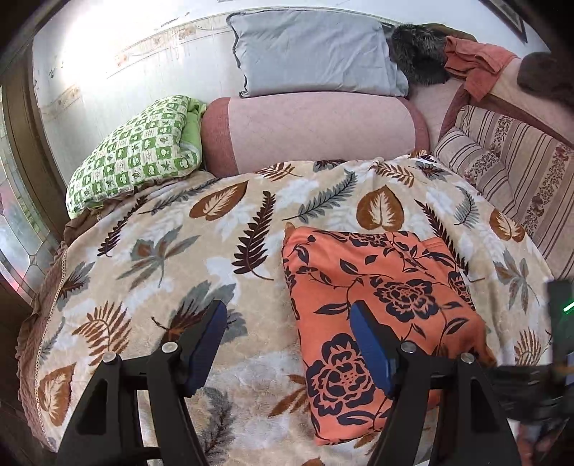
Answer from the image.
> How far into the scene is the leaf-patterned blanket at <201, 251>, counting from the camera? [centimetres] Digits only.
37.7
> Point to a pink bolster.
<309, 133>
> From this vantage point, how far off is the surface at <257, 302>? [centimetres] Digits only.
29.8
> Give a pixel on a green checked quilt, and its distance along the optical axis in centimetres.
<136, 151>, 45.7 cm
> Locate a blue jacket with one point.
Blue jacket not found.
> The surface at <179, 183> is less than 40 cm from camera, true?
No.
